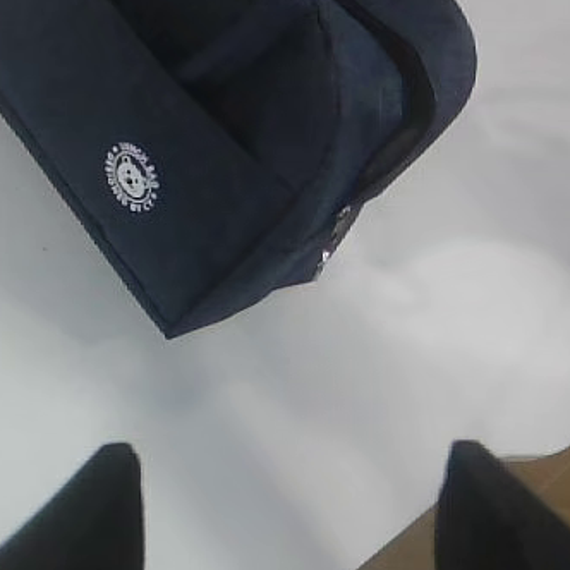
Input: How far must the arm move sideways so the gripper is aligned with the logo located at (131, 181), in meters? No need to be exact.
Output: Roughly 0.08 meters left.
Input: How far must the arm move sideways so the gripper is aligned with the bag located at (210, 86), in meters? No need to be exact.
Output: Roughly 0.04 meters left.
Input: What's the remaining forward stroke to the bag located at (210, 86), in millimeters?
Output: About 300 millimeters, forward only.
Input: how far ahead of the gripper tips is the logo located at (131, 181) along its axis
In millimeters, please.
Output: Around 331 millimeters to go.
